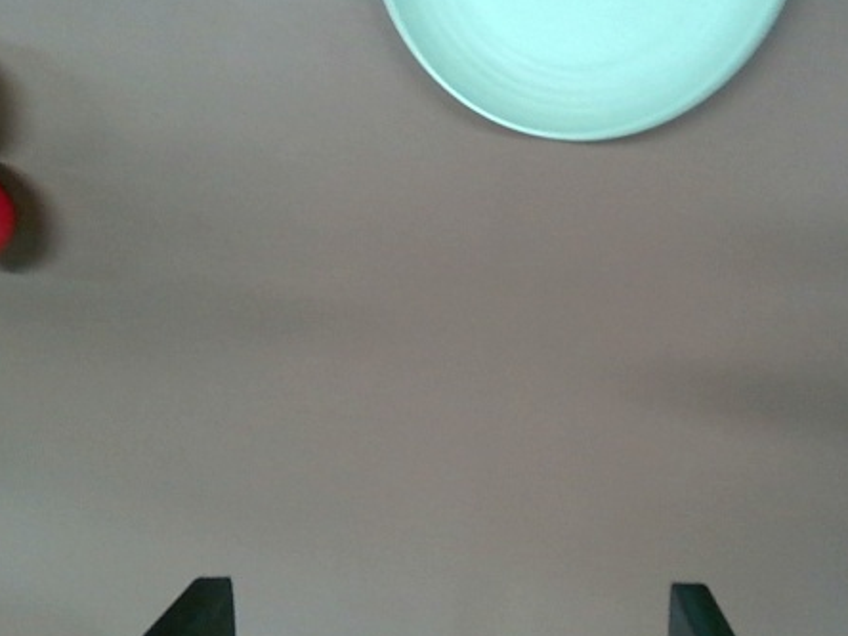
Sideways distance, fingertips to the green plate at <581, 2> (centimetres)? -> Right 5.5 cm.
find the forward offset of the green plate at <581, 2> from the fingertips along the tool axis
Give it in centimetres. -> 27.5 cm.
In the wrist camera's image, what's the vertical gap between the green plate at <581, 2> and the gripper's pointing direction (centimetres)? -> Up 21.3 cm.
